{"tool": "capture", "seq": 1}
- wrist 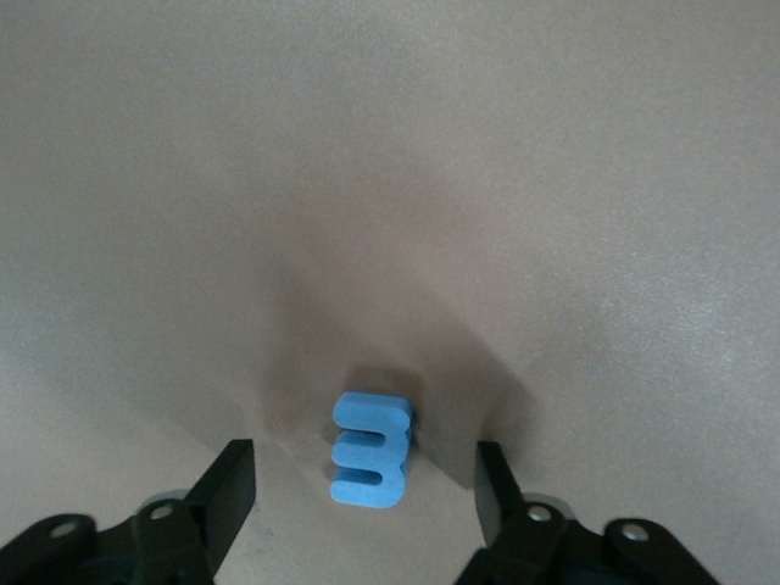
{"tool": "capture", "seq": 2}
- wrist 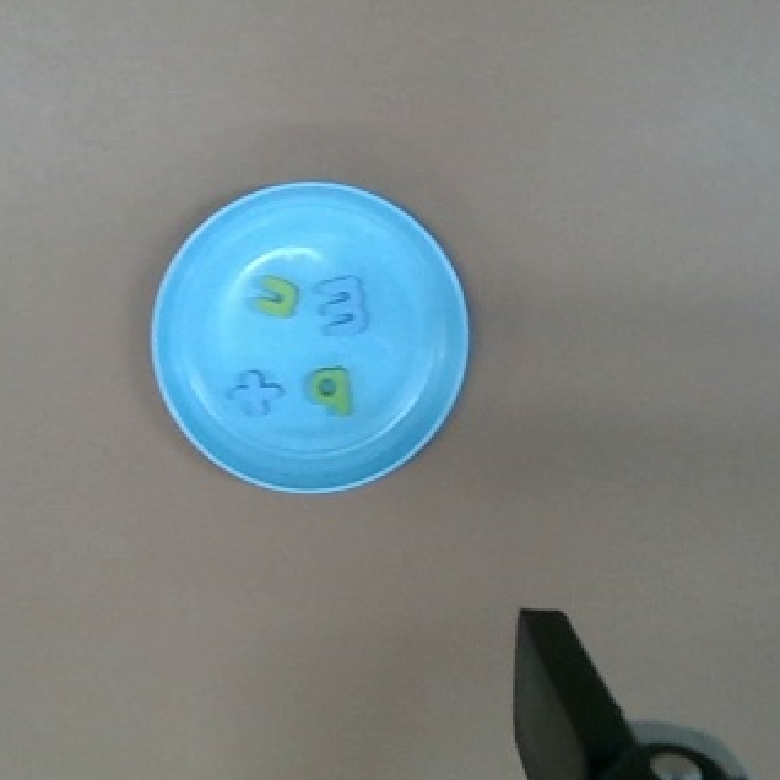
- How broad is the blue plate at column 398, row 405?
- ~202 millimetres
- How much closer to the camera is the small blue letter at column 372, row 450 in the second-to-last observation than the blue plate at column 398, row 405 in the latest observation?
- 485 millimetres
